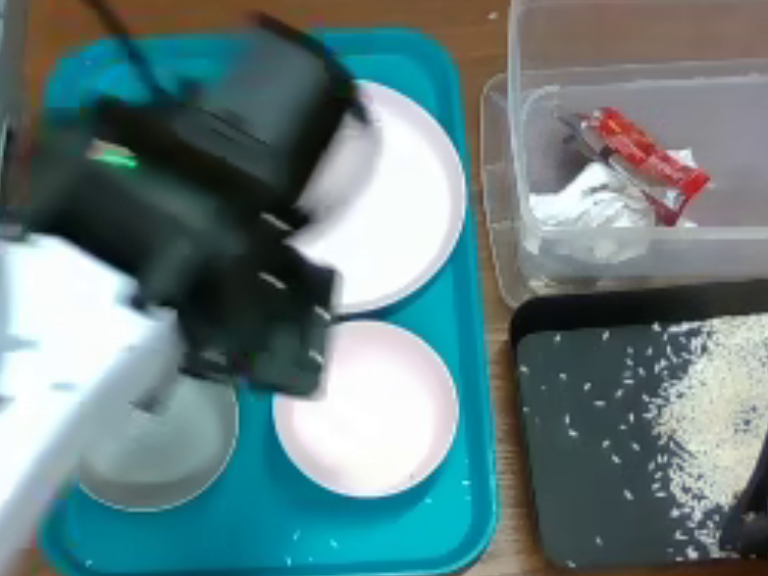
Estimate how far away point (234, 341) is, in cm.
64.0
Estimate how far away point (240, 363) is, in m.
0.64
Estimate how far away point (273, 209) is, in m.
0.57
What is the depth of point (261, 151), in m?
0.52
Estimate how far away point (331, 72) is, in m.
0.55
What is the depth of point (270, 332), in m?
0.64
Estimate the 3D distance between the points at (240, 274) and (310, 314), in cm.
16.7
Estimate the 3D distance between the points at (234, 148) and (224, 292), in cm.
6.2
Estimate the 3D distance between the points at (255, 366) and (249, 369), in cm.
0.3
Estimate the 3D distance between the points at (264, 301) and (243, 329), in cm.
1.6
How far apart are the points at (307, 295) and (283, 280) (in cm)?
3.0
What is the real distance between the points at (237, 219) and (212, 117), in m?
0.07
